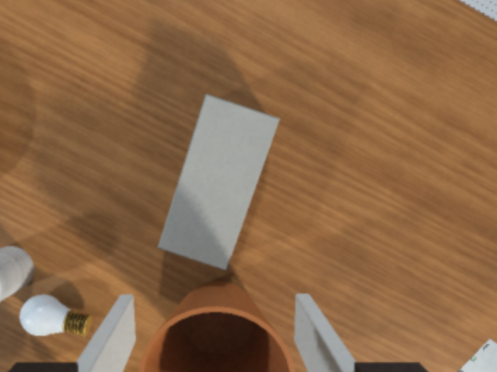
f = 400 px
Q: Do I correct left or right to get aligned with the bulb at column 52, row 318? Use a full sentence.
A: The lateral correction needed for the bulb at column 52, row 318 is to the left.
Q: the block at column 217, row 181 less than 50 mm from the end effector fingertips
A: Nope
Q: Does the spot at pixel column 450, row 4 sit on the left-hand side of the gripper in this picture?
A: Nope
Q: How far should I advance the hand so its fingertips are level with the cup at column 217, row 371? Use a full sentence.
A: The approach depth from the fingertips to the cup at column 217, row 371 is about 11.2 cm.
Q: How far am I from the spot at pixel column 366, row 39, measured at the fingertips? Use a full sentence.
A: The distance from the fingertips to the spot at pixel column 366, row 39 is 22.4 cm.
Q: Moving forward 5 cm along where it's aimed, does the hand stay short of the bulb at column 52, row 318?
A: Yep
